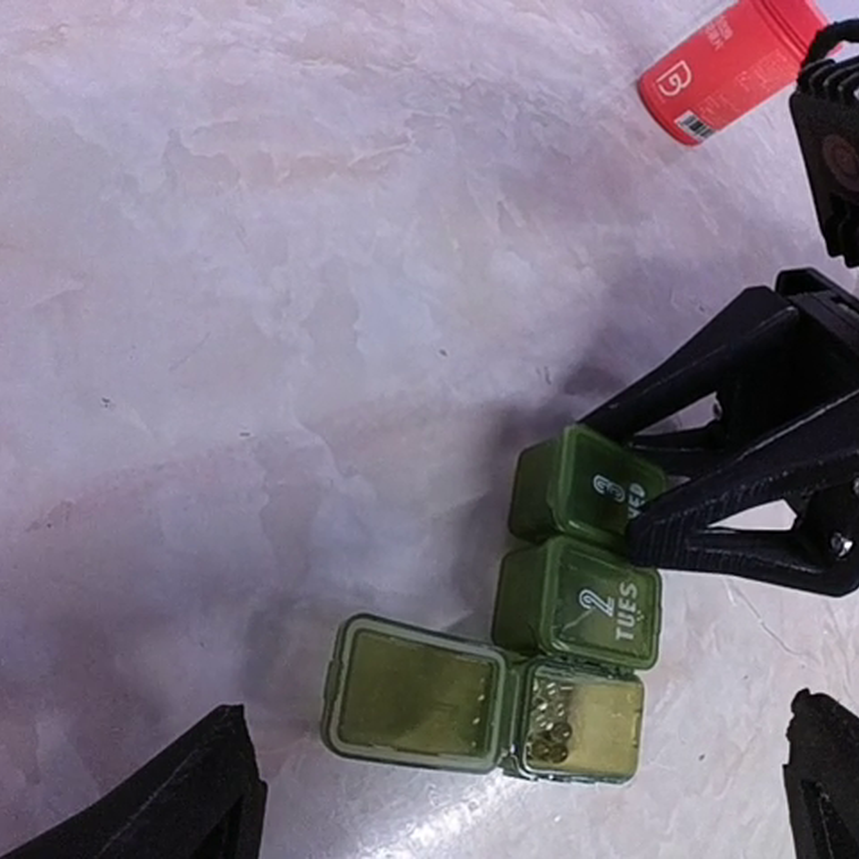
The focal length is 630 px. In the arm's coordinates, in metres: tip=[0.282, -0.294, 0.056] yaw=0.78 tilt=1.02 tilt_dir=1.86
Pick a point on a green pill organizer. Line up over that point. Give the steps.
Green pill organizer: at (414, 697)
Going straight down, the gripper lands at: (427, 732)
Gap right in the picture ≈ -0.003 m
Gap up in the picture ≈ 0.007 m
Picture right, in the arm's axes = (cos(yaw), sin(yaw)) = (cos(0.78), sin(0.78)) = (0.711, 0.703)
Picture up, in the arm's axes = (-sin(yaw), cos(yaw)) = (-0.703, 0.711)
Move = gap right × picture right + gap up × picture up = -0.003 × (0.711, 0.703) + 0.007 × (-0.703, 0.711) = (-0.007, 0.003) m
Goal = tip + move = (0.282, -0.294) + (-0.007, 0.003) = (0.275, -0.291) m
Length of the move = √((-0.007)² + 0.003²) = 0.008 m
Lined up before the move (within 0.02 m)? 0.008 < 0.02, so yes
